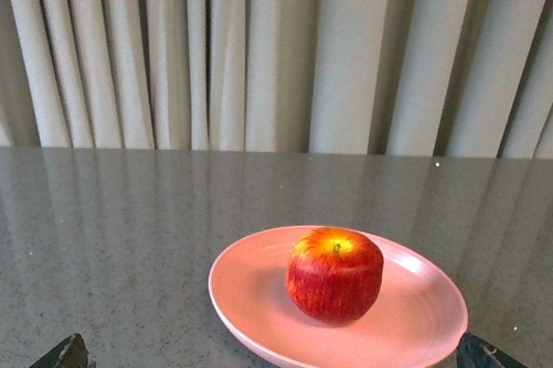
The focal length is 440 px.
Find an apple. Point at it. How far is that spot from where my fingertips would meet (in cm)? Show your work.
Where the fingertips would meet: at (263, 340), depth: about 10.2 cm
Apple: at (333, 268), depth: about 30.2 cm
Forward = object depth - fingertip depth = 30.2 - 10.2 = 20.0 cm
Right of the fingertips: about 6.6 cm
Down from the fingertips: about -0.7 cm
Straight-line distance = sqrt(forward^2 + right^2 + down^2) = sqrt(20.0^2 + 6.6^2 + (-0.7)^2) = 21.1 cm
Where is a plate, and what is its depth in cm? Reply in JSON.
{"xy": [415, 324], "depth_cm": 33.3}
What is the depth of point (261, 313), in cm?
34.6
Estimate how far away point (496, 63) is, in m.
0.634
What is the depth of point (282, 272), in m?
0.397
